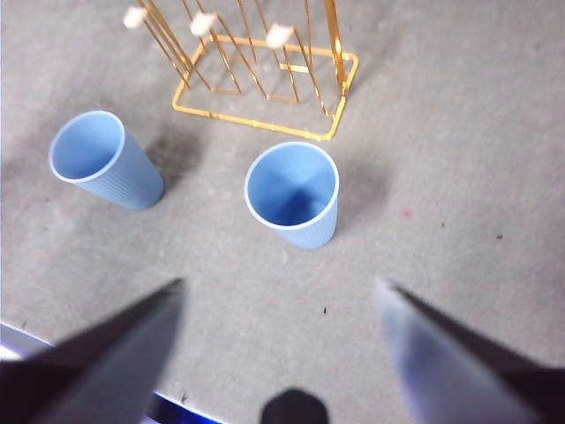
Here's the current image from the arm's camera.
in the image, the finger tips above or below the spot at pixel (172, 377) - Above.
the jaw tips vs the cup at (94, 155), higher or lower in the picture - Lower.
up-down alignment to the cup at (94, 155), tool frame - Down 3.2 cm.
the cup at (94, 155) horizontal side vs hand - Left.
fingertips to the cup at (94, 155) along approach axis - 32.7 cm.
